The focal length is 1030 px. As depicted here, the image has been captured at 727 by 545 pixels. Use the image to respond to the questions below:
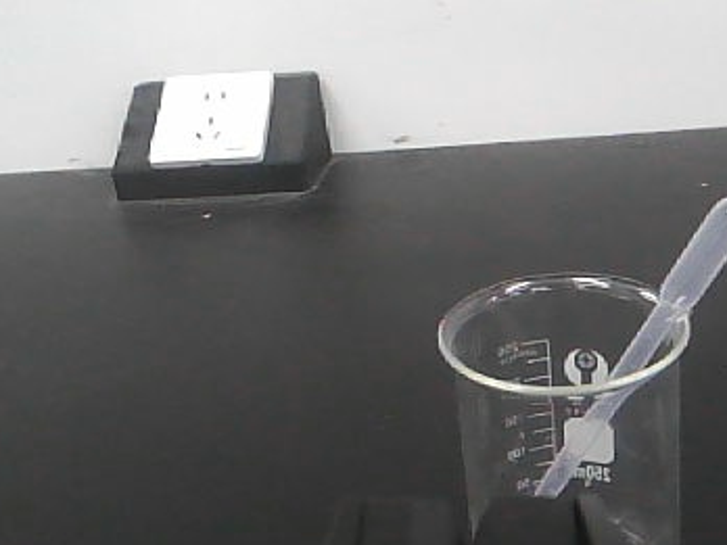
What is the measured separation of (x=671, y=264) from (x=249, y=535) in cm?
29.7

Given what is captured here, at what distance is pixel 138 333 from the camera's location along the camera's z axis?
1.860 ft

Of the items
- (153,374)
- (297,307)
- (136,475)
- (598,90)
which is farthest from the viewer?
(598,90)

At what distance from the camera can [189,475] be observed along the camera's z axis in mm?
429

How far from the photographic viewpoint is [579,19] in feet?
2.52

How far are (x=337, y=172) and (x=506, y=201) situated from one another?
0.16m

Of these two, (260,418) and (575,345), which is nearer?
(575,345)

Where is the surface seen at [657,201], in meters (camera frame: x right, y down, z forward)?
(0.188, -0.046, 0.646)

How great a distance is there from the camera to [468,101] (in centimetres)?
80.9

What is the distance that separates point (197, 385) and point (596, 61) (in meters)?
0.43

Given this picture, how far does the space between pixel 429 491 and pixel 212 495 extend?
0.285ft

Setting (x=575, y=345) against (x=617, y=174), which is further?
(x=617, y=174)

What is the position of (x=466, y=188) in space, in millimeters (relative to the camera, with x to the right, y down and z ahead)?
(73, -59, 722)

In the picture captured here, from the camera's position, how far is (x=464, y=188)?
0.72m

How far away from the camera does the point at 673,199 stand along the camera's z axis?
0.65 metres

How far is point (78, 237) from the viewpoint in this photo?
726 millimetres

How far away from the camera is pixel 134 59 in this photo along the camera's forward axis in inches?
33.04
